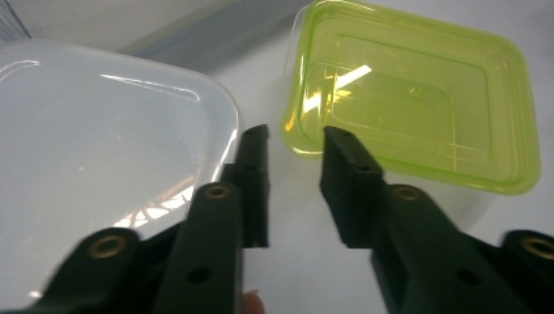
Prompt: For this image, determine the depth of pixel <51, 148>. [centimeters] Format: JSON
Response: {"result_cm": 12}

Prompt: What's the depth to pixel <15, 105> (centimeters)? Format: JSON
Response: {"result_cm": 12}

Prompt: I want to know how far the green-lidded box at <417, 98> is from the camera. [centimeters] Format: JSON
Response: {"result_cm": 21}

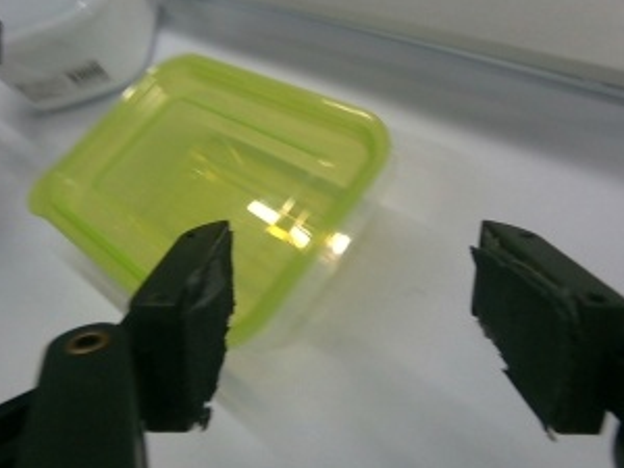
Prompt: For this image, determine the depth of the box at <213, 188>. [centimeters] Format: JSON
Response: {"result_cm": 25}

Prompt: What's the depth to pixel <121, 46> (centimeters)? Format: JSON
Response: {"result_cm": 31}

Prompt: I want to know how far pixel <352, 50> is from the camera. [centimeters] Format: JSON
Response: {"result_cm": 27}

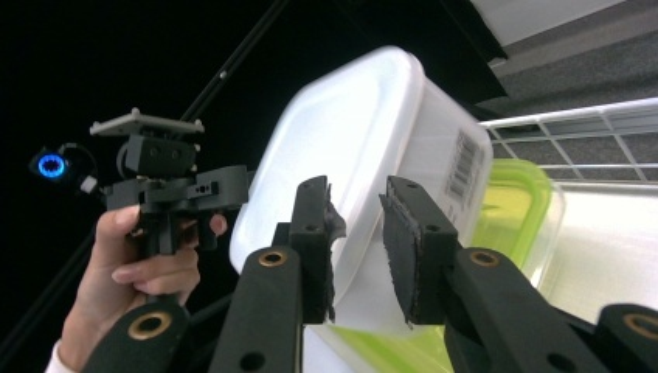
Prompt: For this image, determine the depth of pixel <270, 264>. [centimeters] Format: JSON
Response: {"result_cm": 6}

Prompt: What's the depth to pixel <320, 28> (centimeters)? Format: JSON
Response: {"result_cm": 128}

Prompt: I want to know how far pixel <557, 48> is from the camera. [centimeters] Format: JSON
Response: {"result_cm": 145}

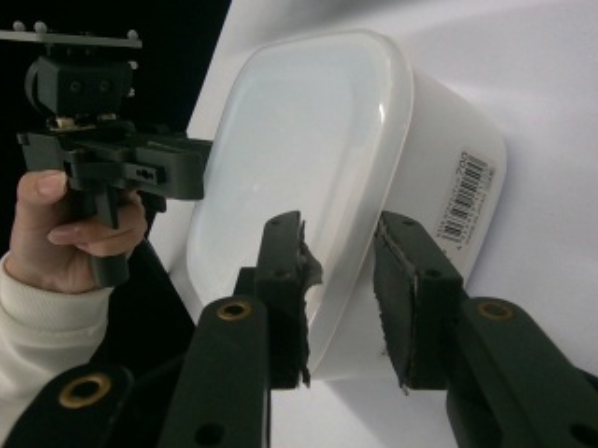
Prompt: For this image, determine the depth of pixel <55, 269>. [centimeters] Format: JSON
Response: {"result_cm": 29}

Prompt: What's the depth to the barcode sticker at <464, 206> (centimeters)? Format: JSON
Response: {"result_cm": 12}

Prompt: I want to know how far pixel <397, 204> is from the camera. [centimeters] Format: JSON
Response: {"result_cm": 10}

